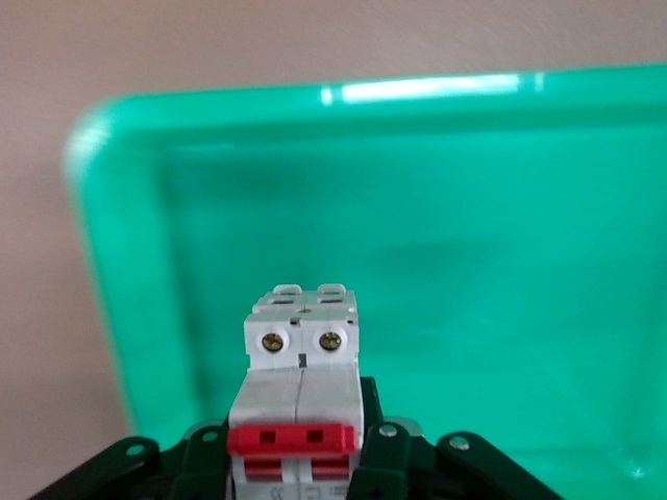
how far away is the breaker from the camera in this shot Depth: 5.0 inches.
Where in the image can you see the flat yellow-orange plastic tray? I can't find the flat yellow-orange plastic tray in this picture.
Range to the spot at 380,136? 7.8 inches, roughly.
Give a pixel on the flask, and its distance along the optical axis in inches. I don't see any flask in this image.
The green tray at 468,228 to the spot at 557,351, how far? Just about 3.6 inches.
